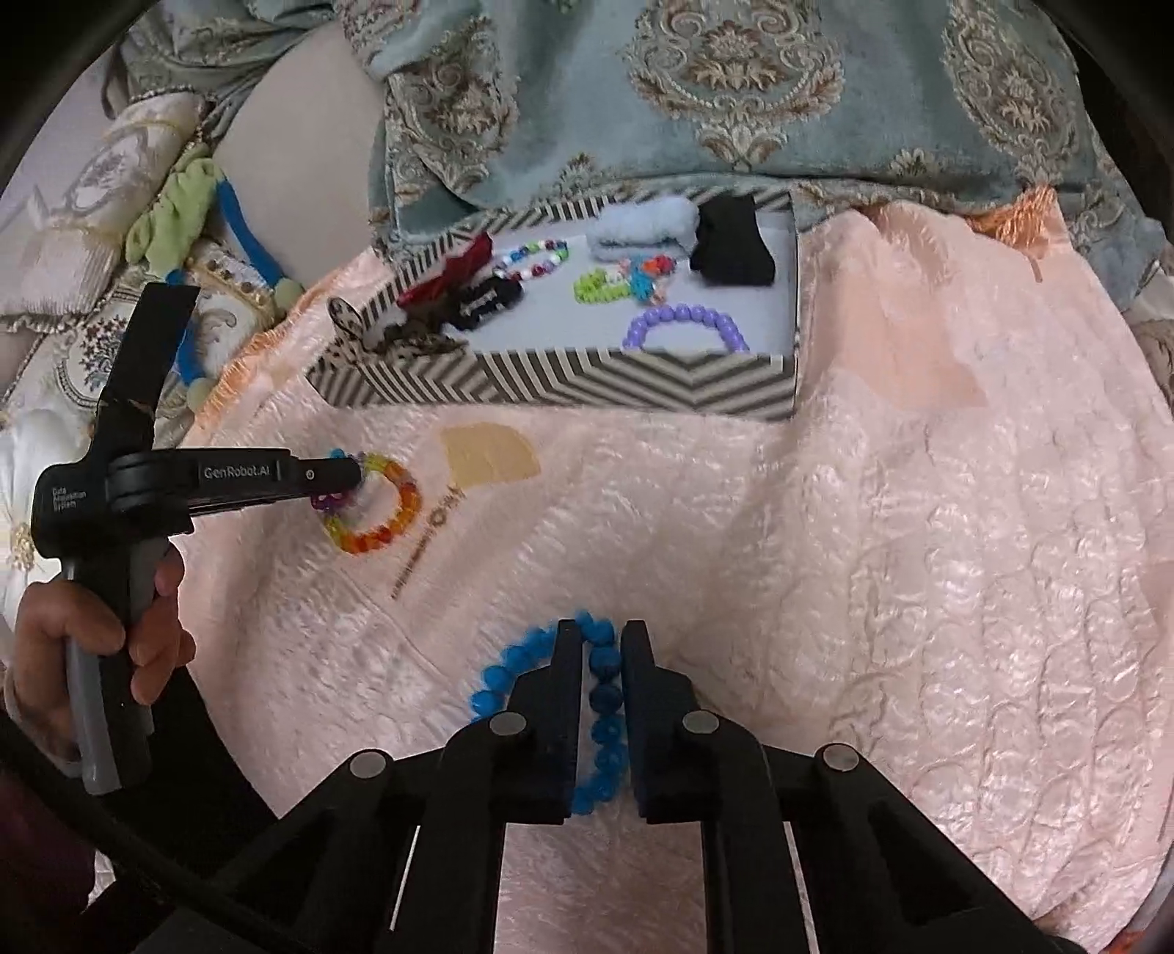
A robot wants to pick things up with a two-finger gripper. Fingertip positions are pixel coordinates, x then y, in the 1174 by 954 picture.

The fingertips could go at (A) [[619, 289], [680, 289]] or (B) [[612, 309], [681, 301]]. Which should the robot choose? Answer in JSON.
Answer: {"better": "A", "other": "slips"}

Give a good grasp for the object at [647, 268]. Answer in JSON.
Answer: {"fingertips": [[620, 284], [672, 283]]}

